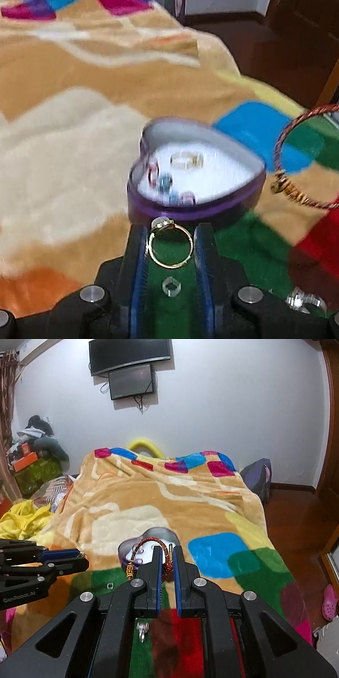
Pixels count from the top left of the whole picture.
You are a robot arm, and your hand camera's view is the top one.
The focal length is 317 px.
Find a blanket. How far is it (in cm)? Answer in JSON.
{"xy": [7, 153], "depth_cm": 24.4}
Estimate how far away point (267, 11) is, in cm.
200.0
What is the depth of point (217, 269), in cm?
9.1
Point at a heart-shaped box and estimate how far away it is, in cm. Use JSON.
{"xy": [198, 207], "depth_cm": 19.2}
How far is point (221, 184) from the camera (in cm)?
22.1
